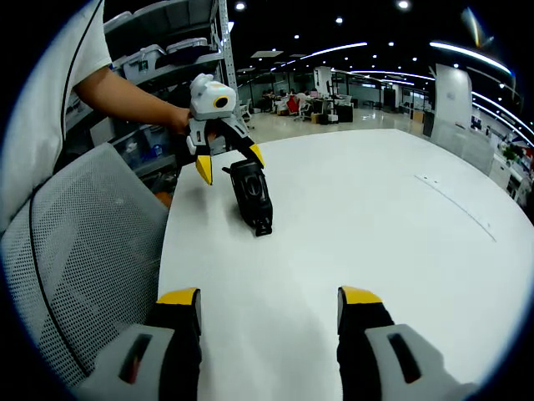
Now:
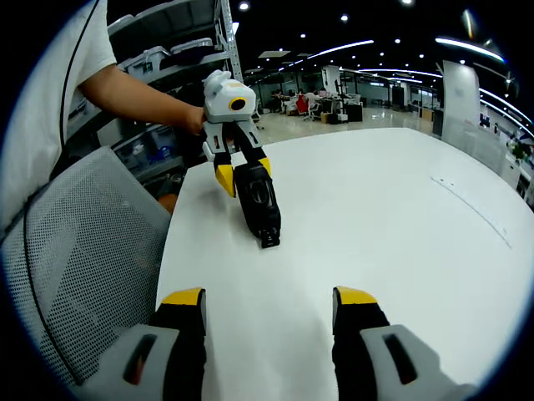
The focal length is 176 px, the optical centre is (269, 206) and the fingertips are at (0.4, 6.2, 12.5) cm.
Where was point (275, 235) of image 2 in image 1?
[268, 224]
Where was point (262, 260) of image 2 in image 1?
[256, 247]
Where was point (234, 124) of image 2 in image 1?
[219, 120]
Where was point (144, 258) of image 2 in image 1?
[143, 252]
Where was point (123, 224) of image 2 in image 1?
[123, 219]
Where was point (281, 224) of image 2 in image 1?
[273, 214]
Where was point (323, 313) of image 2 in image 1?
[316, 307]
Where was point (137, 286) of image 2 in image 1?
[136, 280]
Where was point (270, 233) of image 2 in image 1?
[263, 223]
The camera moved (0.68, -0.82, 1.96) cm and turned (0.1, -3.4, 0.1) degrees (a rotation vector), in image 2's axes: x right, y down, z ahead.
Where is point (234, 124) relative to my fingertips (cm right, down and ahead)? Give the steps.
In image 1: (219, 120)
Lens distortion: too large to triangulate
Depth ≈ 27.8 cm
Right of the camera ≈ -6.2 cm
Down from the camera ≈ -14.3 cm
Offset = (right, down, depth) - fingertips = (-6.2, -14.3, 27.8) - (0.4, 6.2, 12.5) = (-6.6, -20.5, 15.3) cm
Is that point where the fingertips would close? no
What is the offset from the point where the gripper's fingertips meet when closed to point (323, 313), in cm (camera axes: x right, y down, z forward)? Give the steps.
In image 1: (316, 307)
Lens distortion: too large to triangulate
Depth ≈ 14.0 cm
Right of the camera ≈ 5.1 cm
Down from the camera ≈ 10.2 cm
Offset = (right, down, depth) - fingertips = (5.1, 10.2, 14.0) - (0.4, 6.2, 12.5) = (4.7, 4.0, 1.5) cm
Is that point where the fingertips would close? no
